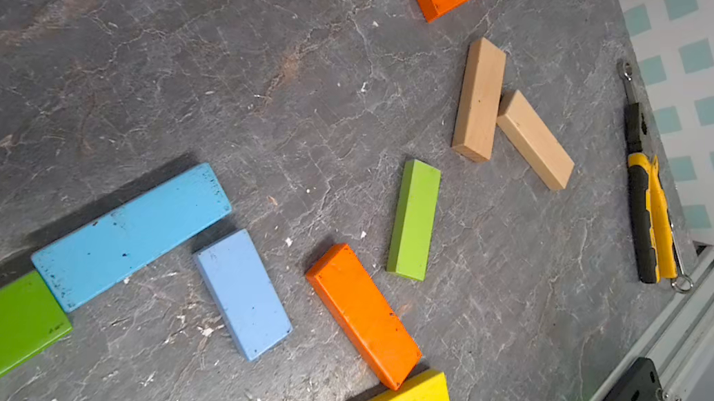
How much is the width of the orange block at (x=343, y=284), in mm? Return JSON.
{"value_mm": 32}

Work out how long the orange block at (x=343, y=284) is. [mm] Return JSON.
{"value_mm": 91}

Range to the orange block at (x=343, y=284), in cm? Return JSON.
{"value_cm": 27.7}

